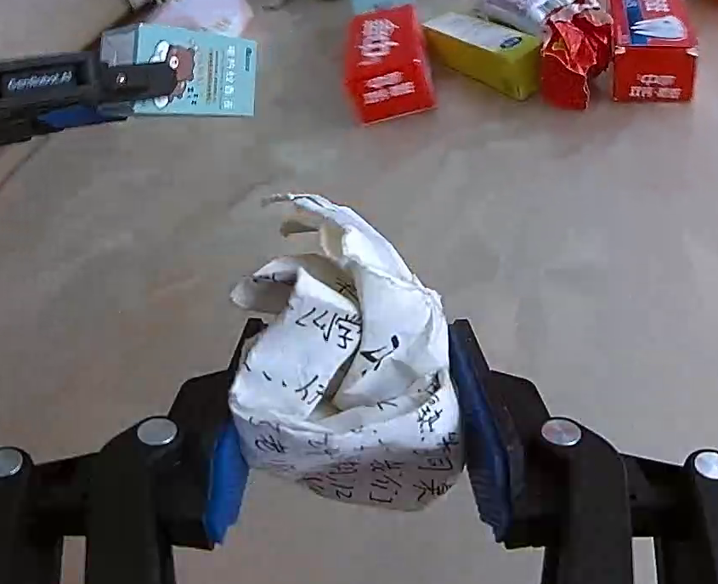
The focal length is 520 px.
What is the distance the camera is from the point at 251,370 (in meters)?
0.095

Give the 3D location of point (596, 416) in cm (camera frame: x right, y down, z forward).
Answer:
(7.7, 4.3, 15.6)

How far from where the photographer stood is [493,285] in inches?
8.06

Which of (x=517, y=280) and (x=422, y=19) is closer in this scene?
(x=517, y=280)

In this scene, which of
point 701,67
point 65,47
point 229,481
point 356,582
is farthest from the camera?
point 65,47

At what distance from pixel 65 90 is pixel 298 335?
15.2 cm

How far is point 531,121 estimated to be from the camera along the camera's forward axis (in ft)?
0.854

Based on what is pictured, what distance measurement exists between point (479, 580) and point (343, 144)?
0.247m

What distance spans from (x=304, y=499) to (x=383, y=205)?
5.80 inches

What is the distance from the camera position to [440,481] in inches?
3.75

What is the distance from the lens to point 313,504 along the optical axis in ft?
0.563

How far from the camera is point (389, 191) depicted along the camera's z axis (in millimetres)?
264

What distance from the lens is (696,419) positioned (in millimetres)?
141

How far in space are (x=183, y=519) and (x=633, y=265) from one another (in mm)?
181

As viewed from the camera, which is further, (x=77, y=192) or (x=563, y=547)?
(x=77, y=192)

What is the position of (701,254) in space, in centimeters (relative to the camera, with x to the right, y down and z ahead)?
(13.5, -0.9, 17.5)

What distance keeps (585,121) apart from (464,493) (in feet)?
0.643

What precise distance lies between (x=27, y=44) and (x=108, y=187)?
120.55 inches

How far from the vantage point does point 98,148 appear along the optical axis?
1.446 ft

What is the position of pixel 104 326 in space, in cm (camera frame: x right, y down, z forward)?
(-14.2, 2.4, 27.0)

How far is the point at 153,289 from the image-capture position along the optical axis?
277mm

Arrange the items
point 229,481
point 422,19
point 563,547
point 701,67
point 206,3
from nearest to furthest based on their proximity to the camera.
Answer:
point 563,547
point 229,481
point 701,67
point 422,19
point 206,3

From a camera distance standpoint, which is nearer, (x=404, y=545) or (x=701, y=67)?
(x=404, y=545)
